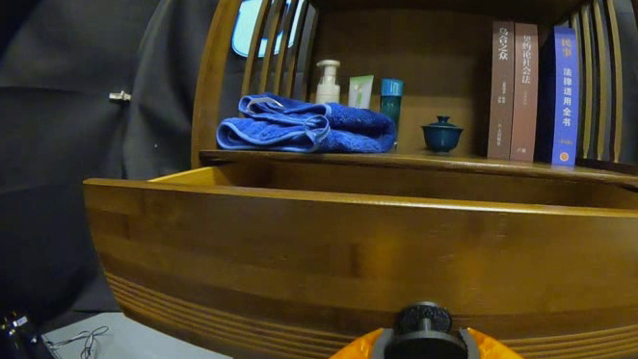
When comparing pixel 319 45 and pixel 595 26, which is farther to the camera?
pixel 319 45

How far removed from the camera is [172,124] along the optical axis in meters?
1.16

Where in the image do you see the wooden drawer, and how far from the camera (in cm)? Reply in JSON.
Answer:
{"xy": [424, 261], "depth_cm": 13.1}

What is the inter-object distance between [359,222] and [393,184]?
21.2 centimetres

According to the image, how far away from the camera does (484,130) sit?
0.56 m

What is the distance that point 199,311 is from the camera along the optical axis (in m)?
0.18

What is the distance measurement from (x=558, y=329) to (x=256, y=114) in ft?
1.31

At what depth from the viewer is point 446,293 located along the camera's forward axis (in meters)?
0.13

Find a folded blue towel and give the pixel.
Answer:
(305, 123)

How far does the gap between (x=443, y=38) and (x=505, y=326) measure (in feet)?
2.12

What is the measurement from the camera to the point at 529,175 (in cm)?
24.8

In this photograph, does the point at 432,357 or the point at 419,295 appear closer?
the point at 432,357

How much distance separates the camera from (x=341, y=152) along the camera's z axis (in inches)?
13.26

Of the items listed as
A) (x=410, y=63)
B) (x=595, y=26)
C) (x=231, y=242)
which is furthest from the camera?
(x=410, y=63)

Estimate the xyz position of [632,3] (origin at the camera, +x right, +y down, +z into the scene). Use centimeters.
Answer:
(36.6, -30.2, 19.1)

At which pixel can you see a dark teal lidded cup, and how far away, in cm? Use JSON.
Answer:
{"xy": [442, 133], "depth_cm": 48.5}

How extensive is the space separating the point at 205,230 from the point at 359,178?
8.63 inches

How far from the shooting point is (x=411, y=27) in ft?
1.94

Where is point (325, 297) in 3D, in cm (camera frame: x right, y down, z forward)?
(0.0, 6.7, 14.9)

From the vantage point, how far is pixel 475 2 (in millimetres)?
491
